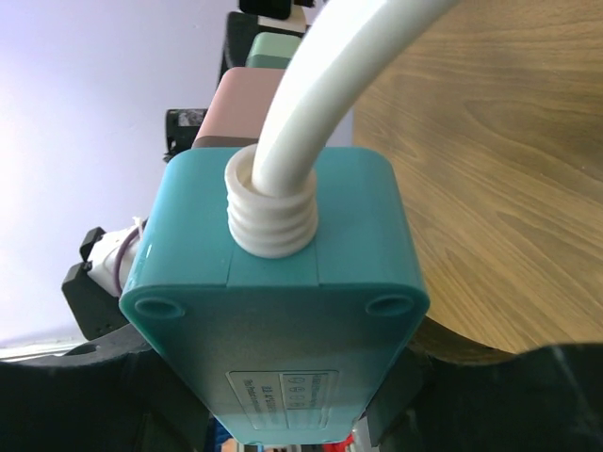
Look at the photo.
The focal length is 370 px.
Tell me how far into the scene the surface at (427, 236) sits, measured from the camera.
around 15.8 in
Say which is nearer to the lens: the surface at (384, 224) or the surface at (193, 106).
the surface at (384, 224)
How far off is the surface at (511, 22) from the surface at (384, 224)?
around 10.0 in
the surface at (446, 191) vs the surface at (511, 22), which is further away
the surface at (446, 191)
How far does the surface at (447, 78) lie from the point of view of this shot?
around 12.9 in
